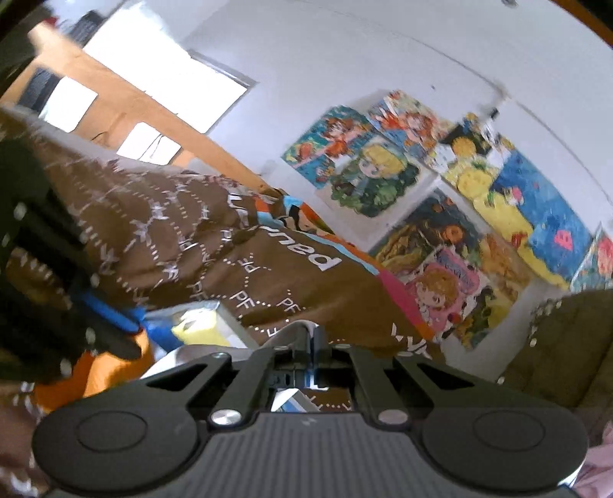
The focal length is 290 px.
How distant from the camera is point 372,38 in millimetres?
1112

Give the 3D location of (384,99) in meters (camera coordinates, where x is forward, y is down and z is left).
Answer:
(1.054, -0.728, -0.319)

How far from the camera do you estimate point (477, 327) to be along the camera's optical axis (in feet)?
2.849

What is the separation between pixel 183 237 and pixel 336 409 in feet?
1.171

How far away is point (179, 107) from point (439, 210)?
159.4cm

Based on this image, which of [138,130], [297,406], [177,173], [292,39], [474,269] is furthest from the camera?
[292,39]

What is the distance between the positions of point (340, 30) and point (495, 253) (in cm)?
140.6

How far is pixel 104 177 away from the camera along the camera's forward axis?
326mm

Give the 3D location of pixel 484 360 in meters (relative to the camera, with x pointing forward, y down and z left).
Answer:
(0.847, 0.340, -0.626)

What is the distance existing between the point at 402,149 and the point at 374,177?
0.555 ft

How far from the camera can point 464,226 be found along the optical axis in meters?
0.919

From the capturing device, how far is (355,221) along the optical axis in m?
1.039

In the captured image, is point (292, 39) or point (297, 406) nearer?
point (297, 406)

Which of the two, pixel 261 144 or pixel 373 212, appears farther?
pixel 261 144

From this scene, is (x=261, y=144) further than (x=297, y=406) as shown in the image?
Yes

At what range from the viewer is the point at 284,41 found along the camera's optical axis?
4.164ft

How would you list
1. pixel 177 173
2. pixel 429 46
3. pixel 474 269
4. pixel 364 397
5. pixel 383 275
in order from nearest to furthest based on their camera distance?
pixel 364 397, pixel 177 173, pixel 383 275, pixel 474 269, pixel 429 46

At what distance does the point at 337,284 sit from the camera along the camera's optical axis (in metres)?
0.552

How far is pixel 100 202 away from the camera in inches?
10.86

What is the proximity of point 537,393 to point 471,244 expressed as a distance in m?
0.583

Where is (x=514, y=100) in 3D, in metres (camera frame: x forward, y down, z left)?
(0.860, -0.743, -0.914)

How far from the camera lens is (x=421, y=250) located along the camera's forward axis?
3.139ft

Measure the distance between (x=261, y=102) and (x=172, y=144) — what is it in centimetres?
86.5
